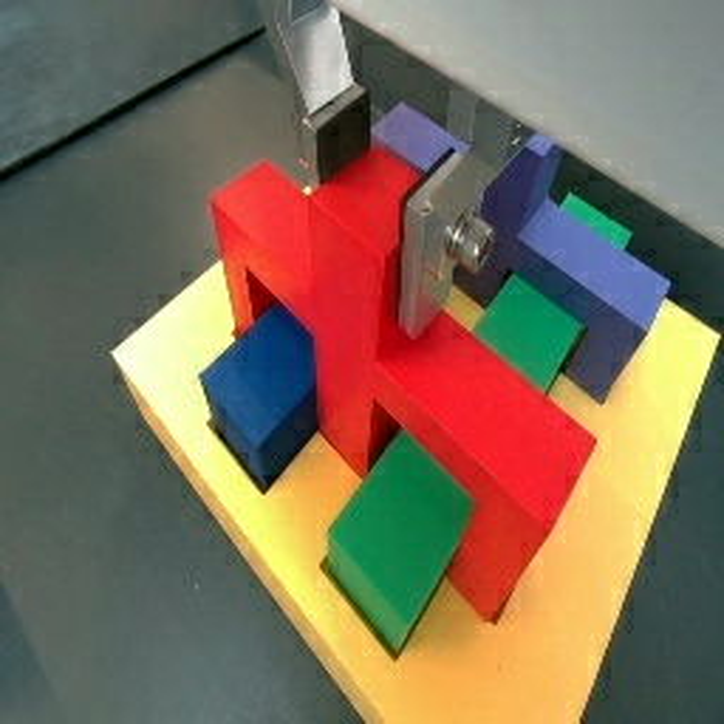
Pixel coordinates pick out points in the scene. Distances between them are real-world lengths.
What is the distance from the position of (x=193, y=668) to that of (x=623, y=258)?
24.6 centimetres

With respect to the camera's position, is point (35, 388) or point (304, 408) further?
point (35, 388)

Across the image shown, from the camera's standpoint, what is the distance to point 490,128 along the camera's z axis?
103 millimetres

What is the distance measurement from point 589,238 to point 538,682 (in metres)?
0.146

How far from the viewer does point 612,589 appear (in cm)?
17.6

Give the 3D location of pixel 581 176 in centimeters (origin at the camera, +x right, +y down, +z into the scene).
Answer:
(17.1, -10.4, 32.9)

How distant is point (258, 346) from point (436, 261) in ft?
0.317

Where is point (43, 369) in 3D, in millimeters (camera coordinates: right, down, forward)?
(-195, 4, 275)

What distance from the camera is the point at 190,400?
0.683 feet

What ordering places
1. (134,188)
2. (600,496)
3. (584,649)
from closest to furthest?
1. (584,649)
2. (600,496)
3. (134,188)

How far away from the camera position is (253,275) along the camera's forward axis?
0.195 m

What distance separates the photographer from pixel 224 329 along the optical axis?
0.748 feet

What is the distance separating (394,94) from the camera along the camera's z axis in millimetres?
405

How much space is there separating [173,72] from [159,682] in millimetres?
397

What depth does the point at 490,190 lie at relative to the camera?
8.10 inches

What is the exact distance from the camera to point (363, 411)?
16.5 centimetres

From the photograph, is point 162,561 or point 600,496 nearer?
point 600,496

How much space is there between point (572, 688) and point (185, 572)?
17.9 centimetres

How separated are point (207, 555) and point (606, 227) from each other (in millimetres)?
249

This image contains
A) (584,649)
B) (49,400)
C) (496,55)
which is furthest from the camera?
(49,400)

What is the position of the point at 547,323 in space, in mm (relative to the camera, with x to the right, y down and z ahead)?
(89, -13, 202)

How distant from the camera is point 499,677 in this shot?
0.527ft
